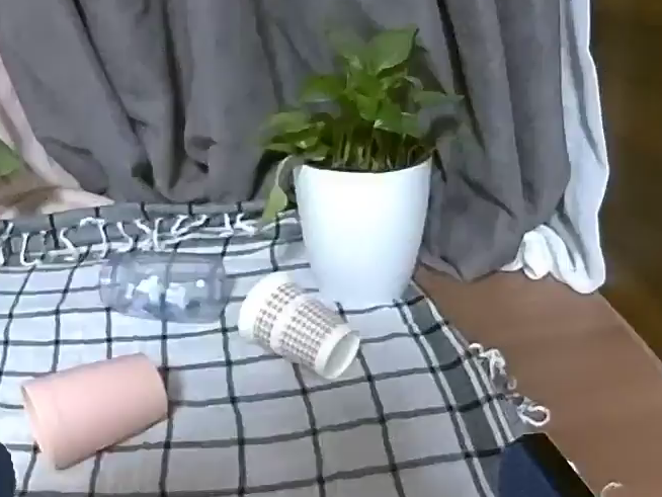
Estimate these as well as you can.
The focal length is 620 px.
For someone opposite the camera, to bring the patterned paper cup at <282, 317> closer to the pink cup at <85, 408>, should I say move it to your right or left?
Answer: Right.
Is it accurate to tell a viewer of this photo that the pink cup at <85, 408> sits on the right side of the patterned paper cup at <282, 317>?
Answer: No.
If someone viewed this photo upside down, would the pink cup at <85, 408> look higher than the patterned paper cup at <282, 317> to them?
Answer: Yes.
